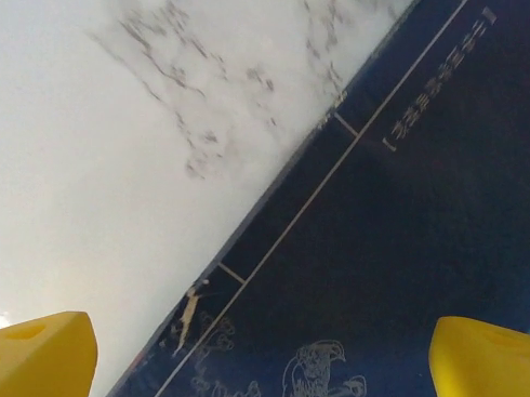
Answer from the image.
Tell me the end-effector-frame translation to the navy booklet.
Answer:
right by 5.0 centimeters; up by 1.9 centimeters; forward by 3.4 centimeters
